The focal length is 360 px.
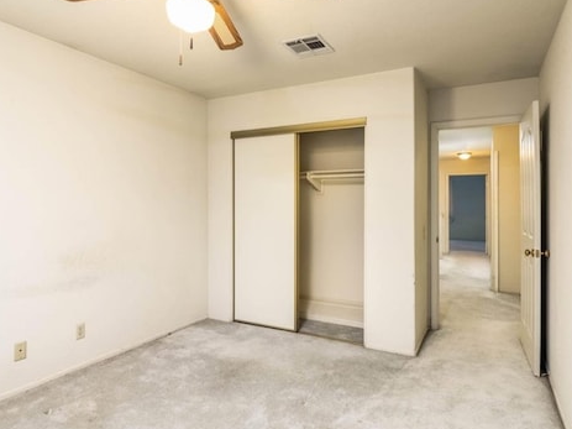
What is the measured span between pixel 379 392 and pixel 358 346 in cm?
82

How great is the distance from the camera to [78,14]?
219 cm

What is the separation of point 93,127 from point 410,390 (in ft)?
9.77

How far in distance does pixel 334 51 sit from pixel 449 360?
2.54m

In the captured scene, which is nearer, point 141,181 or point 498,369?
point 498,369

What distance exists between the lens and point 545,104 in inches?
106

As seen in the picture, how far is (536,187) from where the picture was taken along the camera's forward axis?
2.48 meters

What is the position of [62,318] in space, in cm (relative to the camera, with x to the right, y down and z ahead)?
(-161, 75, 266)

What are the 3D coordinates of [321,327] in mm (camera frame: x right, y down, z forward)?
(369, 1153, 3728)

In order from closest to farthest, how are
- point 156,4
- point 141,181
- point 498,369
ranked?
1. point 156,4
2. point 498,369
3. point 141,181

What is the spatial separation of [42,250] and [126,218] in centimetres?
70

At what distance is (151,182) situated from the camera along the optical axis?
3.33 meters

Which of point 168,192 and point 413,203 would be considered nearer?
point 413,203

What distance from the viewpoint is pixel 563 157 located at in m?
2.02

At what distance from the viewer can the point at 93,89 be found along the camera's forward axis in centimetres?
283

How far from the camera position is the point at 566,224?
1948mm

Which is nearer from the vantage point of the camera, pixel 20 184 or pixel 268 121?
pixel 20 184

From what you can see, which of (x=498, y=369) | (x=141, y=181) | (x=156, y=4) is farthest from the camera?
(x=141, y=181)

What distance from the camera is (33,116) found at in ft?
8.12

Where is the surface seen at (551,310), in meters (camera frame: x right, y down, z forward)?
(1.78, 0.65, 2.40)

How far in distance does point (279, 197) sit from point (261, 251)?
60 cm

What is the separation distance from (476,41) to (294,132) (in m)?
1.67

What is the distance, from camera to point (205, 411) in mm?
2087
